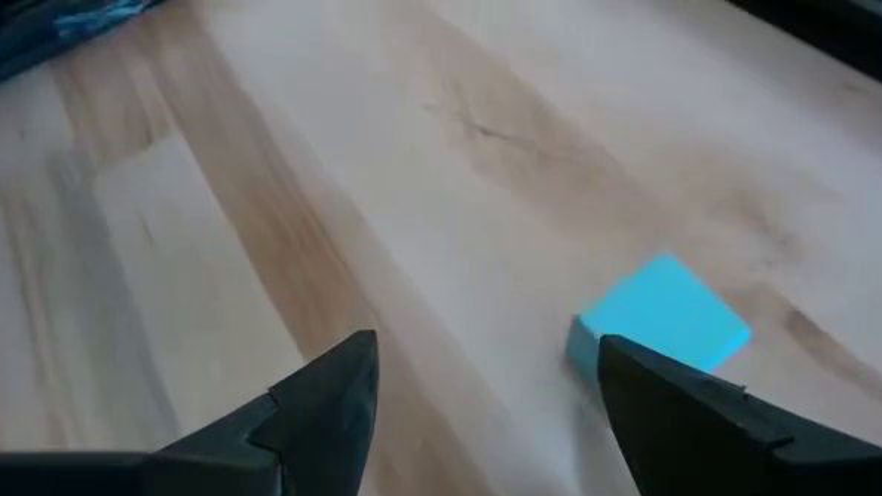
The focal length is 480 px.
The arm's lateral step to align the jaws with the small teal block seen at (695, 325) is 5.1 centimeters to the right.
The along-axis distance from the fingertips to the small teal block seen at (695, 325) works out to 1.2 centimeters.
